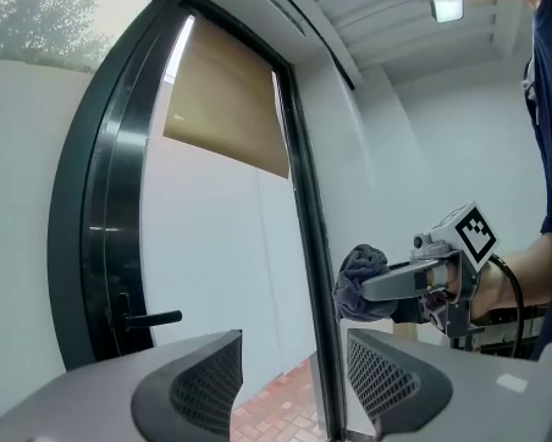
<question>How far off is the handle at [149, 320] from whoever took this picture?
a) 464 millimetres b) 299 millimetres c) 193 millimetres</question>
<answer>b</answer>
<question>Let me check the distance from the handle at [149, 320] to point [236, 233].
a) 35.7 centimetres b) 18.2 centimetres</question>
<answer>a</answer>
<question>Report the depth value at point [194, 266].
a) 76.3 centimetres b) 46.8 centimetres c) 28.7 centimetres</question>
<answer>b</answer>
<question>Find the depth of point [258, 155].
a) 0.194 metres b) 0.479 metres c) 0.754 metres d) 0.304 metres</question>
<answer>c</answer>
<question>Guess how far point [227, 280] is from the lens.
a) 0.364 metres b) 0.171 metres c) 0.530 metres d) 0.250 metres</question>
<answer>c</answer>
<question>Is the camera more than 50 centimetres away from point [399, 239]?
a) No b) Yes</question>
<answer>b</answer>
